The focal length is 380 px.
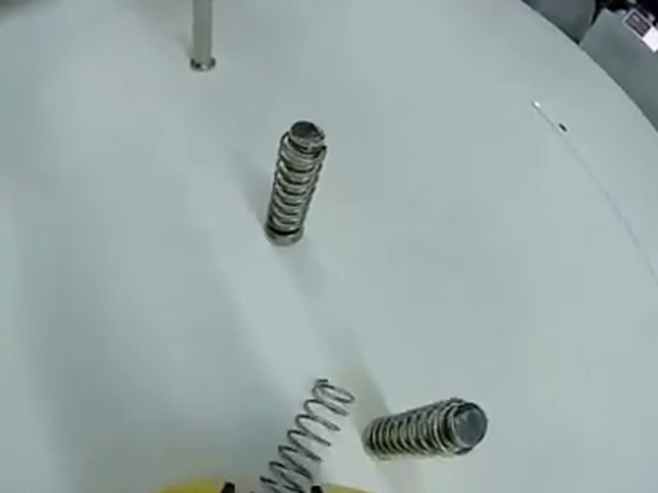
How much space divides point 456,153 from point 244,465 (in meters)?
0.214

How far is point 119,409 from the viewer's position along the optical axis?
11.0 centimetres

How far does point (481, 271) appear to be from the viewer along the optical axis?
0.186 metres

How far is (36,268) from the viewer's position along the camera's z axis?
129 mm

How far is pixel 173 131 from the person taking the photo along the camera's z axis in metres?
0.186

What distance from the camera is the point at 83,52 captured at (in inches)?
8.65

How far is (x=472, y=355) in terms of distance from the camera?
159mm

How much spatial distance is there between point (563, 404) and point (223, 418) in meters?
0.170

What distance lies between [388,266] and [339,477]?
0.305ft

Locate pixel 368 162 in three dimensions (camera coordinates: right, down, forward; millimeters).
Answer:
(22, -46, 205)

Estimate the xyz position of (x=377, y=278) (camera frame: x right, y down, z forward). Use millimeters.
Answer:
(21, 14, 166)

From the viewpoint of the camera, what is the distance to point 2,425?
0.092m

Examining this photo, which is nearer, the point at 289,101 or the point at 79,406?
the point at 79,406

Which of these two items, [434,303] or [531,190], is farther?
[531,190]

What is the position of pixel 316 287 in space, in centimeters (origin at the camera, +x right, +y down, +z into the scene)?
(-0.5, 1.7, 15.6)

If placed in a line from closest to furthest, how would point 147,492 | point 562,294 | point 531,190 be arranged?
point 147,492
point 562,294
point 531,190

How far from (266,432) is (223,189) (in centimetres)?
11.0

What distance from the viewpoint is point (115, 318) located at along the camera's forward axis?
0.419 feet

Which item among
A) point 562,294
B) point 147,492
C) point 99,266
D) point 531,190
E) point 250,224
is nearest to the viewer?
point 147,492

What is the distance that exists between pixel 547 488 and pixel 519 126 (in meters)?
0.269

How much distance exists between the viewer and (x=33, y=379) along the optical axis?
10.5 cm

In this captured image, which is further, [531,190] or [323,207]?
[531,190]

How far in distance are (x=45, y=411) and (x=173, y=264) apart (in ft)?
0.259
